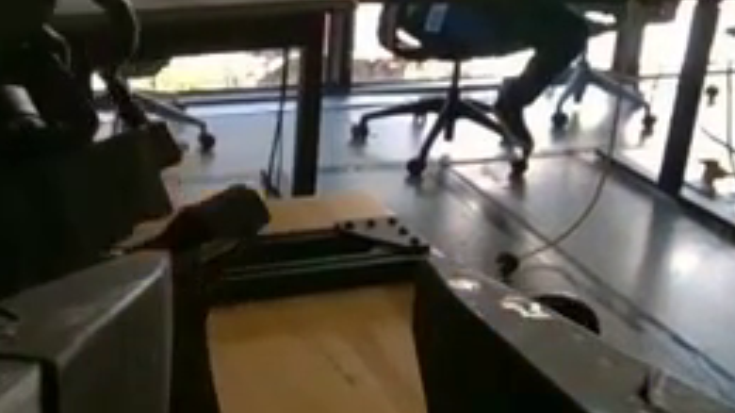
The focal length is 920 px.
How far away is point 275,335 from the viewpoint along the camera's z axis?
2.207 feet

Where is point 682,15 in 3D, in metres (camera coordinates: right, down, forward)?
(1.165, -0.727, 3.638)

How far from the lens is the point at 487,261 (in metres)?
2.78

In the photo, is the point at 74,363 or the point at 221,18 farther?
the point at 221,18

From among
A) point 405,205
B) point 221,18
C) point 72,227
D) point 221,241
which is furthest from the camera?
point 405,205

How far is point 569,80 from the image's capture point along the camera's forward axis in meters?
3.80

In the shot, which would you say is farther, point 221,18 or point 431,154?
point 431,154

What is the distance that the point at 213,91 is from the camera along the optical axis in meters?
3.53

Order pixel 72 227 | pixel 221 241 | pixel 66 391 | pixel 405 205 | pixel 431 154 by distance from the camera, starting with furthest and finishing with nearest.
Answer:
1. pixel 431 154
2. pixel 405 205
3. pixel 221 241
4. pixel 72 227
5. pixel 66 391

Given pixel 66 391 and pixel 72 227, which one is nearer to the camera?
pixel 66 391

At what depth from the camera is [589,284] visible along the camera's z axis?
2.71 metres

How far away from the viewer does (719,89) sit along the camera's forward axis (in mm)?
4063

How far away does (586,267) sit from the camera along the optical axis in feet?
9.22

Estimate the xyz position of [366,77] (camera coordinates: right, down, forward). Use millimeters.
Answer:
(-19, -518, 3701)

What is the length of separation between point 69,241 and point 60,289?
237 millimetres

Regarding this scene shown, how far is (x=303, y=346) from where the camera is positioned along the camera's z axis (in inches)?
26.02

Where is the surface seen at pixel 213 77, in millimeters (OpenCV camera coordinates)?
(-606, -500, 3502)

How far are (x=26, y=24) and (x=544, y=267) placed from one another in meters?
2.58

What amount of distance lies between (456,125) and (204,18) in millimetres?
2749

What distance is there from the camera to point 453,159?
11.634ft

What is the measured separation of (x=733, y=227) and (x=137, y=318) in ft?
10.71

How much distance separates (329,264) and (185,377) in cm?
40.6

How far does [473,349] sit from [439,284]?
0.01 meters
